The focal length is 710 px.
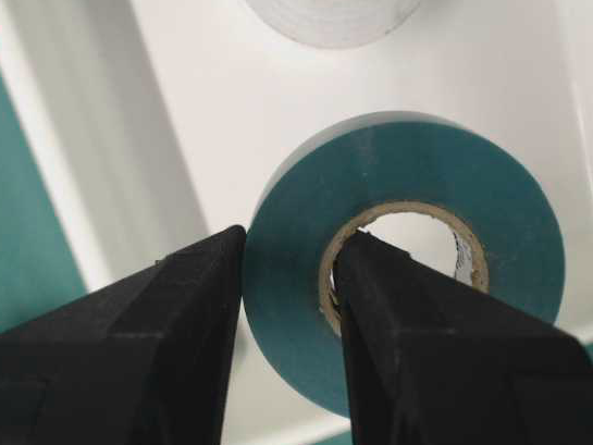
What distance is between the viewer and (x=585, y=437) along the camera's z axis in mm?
78

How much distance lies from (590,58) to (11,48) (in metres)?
0.21

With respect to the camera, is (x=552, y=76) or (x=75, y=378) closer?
(x=75, y=378)

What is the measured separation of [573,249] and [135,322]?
24.6 centimetres

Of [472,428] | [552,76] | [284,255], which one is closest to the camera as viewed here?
[472,428]

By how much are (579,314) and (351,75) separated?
13.3 centimetres

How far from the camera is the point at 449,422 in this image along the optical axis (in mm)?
78

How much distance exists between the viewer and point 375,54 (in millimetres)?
267

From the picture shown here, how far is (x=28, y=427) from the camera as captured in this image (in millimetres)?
77

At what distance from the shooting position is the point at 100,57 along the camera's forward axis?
24.4cm

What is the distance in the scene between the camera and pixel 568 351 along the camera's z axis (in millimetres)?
85

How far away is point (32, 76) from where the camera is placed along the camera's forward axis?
0.706 feet

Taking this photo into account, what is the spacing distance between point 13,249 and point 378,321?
7.73 inches

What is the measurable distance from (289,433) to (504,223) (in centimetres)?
14.4

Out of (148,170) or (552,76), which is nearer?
(148,170)

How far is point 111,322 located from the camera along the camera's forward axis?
9.5 centimetres

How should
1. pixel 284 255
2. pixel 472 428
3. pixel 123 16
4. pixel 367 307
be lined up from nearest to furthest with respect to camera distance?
1. pixel 472 428
2. pixel 367 307
3. pixel 284 255
4. pixel 123 16

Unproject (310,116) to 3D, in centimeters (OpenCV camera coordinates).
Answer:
(0.5, -4.0, 26.9)

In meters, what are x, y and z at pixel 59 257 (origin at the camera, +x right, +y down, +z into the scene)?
(-0.090, 0.013, 0.269)

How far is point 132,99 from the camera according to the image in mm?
252

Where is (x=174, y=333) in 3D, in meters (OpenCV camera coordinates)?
(-0.017, 0.015, 0.097)

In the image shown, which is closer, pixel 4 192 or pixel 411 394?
pixel 411 394

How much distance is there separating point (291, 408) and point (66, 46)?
152 mm
